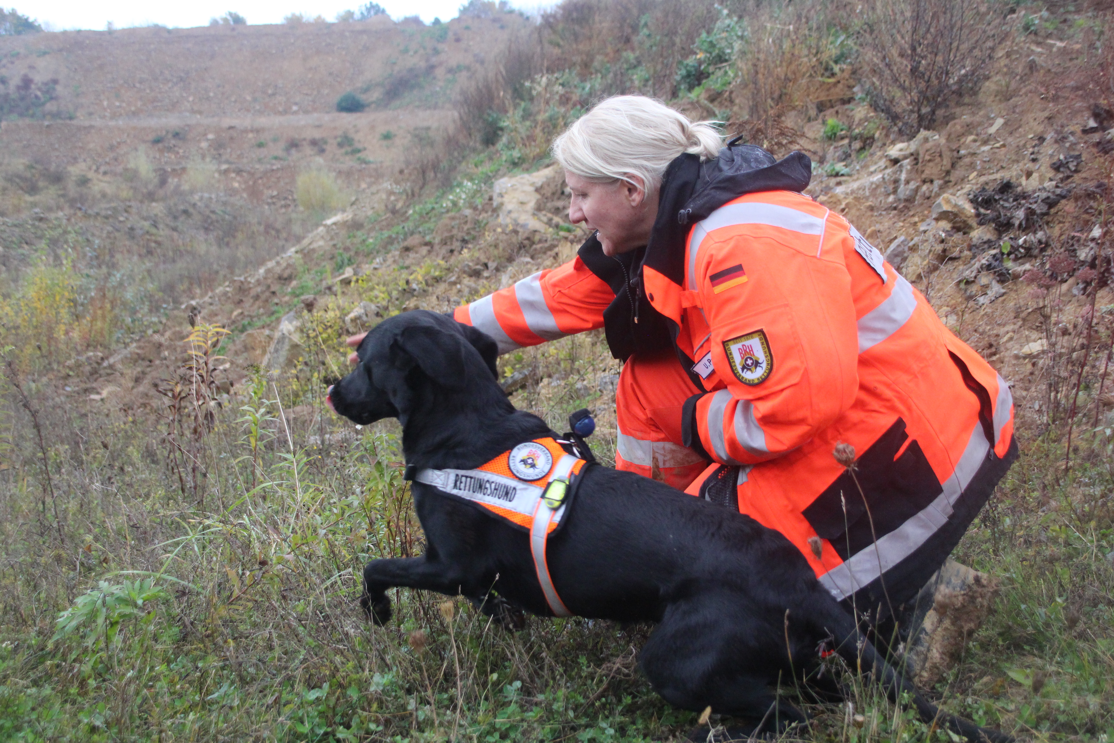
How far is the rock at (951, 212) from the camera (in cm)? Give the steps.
Edges: (931, 213), (976, 213)
Actual size ≈ 29.0 cm
Size in pixels = 976 − 931 = 45 px
Focal length ≈ 700 px
Distance from the camera = focal length × actual size / size in pixels = 700 × 29.0 / 45 = 451.1 cm
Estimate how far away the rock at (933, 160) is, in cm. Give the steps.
Edges: (935, 139), (935, 180)
Actual size ≈ 29.2 cm
Size in pixels = 180 − 139 = 41 px
Distance from the camera = focal length × actual size / size in pixels = 700 × 29.2 / 41 = 498.5 cm
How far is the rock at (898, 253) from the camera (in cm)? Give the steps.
Edges: (906, 238), (890, 264)
Actual size ≈ 20.4 cm
Size in pixels = √((906 − 890)² + (264 − 238)²) = 31 px
Distance from the camera = focal length × actual size / size in pixels = 700 × 20.4 / 31 = 460.6 cm
